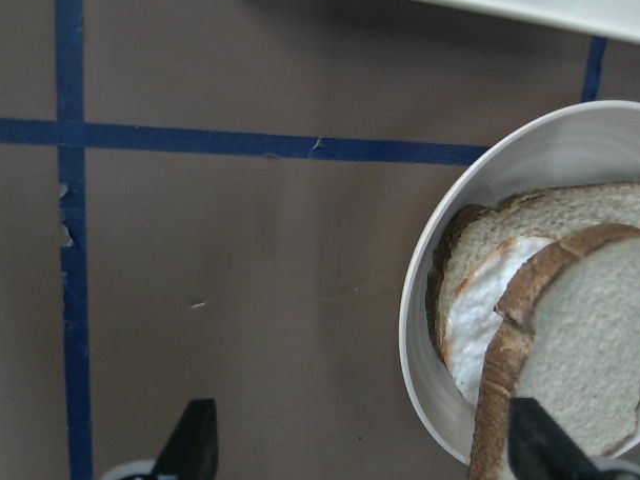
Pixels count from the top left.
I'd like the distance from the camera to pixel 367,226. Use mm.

215 mm.

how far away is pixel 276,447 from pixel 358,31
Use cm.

19 cm.

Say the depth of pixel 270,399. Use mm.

226 mm.

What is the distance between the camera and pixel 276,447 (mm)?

234 mm.

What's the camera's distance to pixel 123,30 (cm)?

17 cm.

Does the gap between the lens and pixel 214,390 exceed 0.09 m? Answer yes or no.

Yes.

